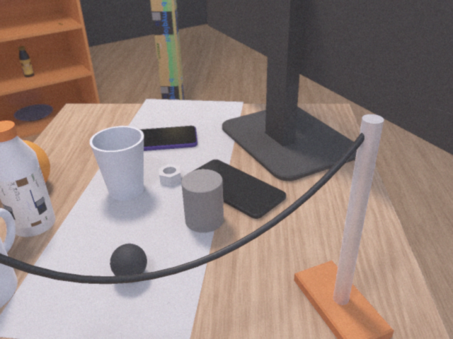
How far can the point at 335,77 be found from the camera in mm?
604

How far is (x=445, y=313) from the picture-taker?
3.867 feet

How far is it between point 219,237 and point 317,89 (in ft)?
6.744

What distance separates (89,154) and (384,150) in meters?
1.475

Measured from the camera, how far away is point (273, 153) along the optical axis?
0.713m

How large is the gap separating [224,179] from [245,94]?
184.0 cm

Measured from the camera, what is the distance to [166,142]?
2.481ft

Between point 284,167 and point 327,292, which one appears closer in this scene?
point 327,292

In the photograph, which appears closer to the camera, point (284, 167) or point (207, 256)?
point (207, 256)

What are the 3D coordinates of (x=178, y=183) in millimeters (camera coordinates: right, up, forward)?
(-73, -22, 664)

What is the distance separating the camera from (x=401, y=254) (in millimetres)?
528

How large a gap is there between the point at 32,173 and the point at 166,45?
1.513 m

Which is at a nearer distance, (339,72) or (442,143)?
(442,143)

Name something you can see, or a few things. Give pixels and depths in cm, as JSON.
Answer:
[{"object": "cup", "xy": [120, 162], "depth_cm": 58.8}, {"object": "bottle", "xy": [23, 184], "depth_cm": 53.2}]

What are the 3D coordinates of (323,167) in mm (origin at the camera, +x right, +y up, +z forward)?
(150, 3, 678)

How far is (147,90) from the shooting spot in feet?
8.283

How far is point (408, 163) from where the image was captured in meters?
1.806

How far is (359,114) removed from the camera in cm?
219.2
